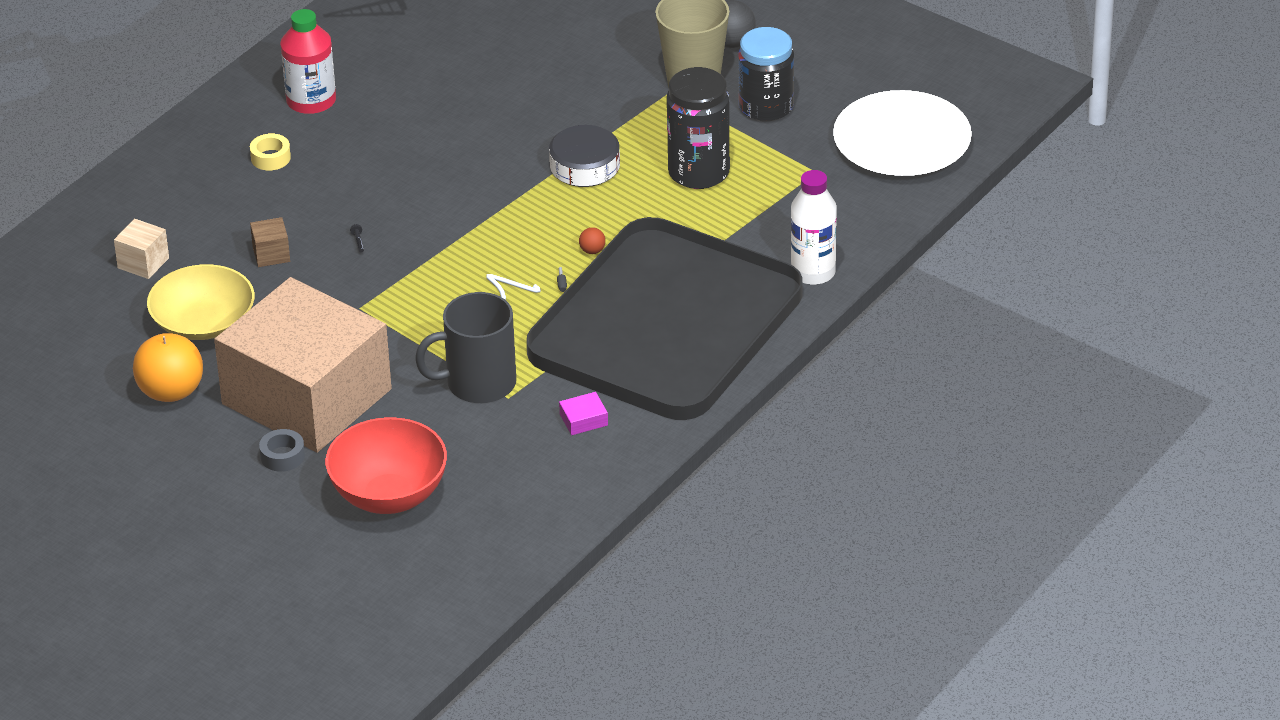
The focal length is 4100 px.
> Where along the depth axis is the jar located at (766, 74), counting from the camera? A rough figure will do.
5.0 meters
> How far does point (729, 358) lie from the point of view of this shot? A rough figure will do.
4.7 meters
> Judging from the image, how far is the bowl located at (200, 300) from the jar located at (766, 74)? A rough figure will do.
0.7 meters
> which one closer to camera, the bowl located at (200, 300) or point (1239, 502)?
the bowl located at (200, 300)
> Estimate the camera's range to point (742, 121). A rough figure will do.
5.0 meters
